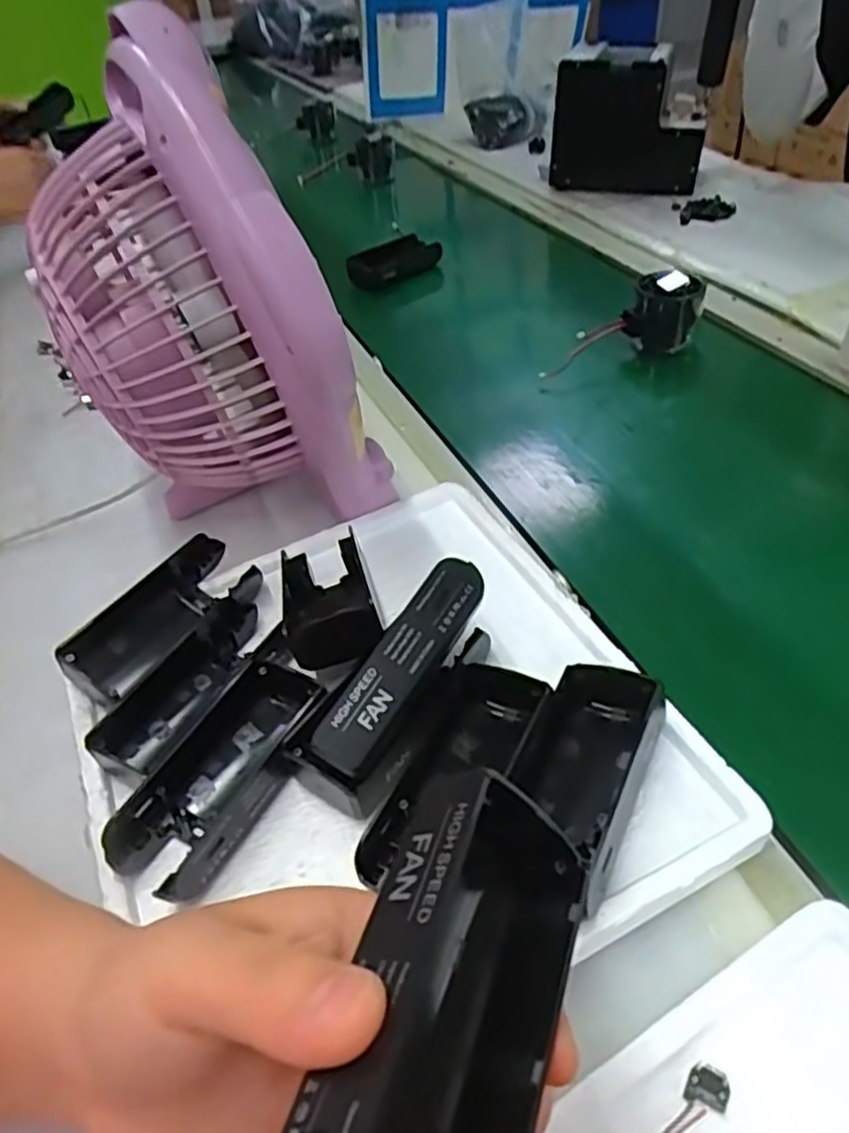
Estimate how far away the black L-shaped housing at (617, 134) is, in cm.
95.3
